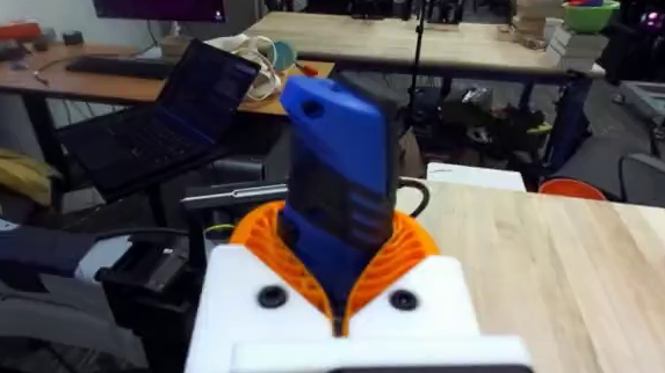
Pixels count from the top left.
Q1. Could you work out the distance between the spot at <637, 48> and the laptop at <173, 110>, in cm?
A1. Approx. 489 cm.

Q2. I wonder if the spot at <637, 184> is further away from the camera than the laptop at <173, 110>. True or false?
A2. True.

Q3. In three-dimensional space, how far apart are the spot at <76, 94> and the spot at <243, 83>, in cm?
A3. Approx. 95 cm.

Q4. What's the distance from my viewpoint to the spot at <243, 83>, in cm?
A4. Approx. 91 cm.

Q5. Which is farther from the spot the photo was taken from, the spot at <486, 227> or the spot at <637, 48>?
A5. The spot at <637, 48>.

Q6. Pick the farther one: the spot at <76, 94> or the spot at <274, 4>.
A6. The spot at <274, 4>.

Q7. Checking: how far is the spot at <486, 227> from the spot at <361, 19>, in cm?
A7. Approx. 237 cm.

